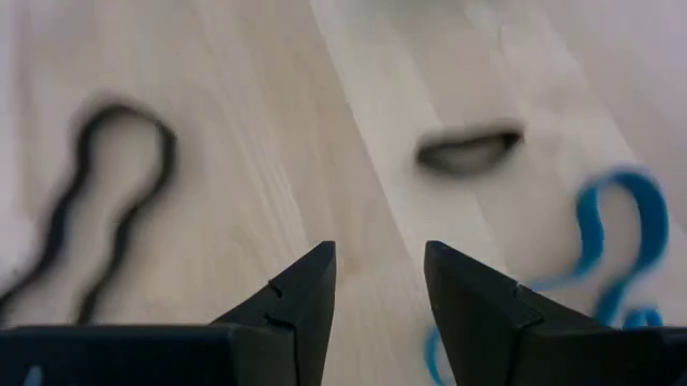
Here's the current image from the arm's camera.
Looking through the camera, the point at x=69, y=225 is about 193 millimetres away.
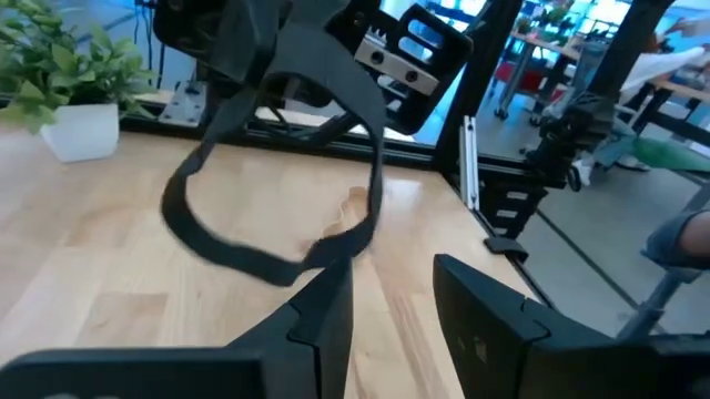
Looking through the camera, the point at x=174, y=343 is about 249 millimetres away.
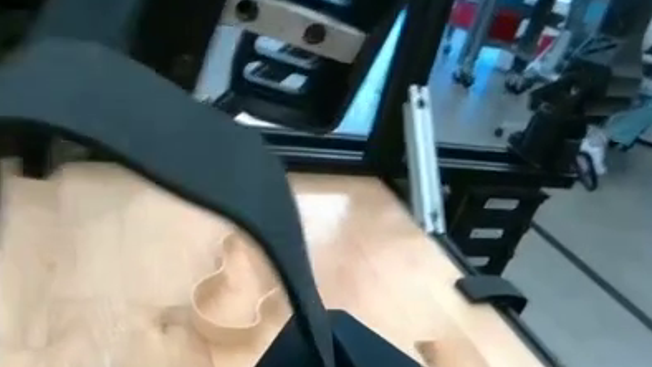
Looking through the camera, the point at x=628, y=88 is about 652 millimetres away.
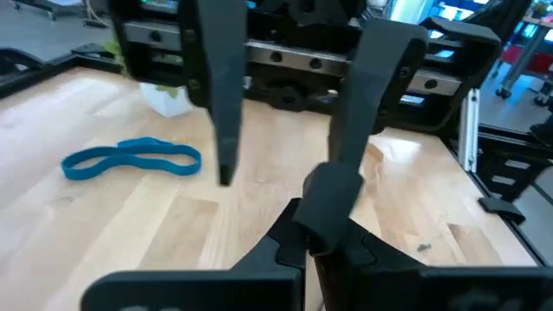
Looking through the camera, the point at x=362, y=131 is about 95 millimetres away.
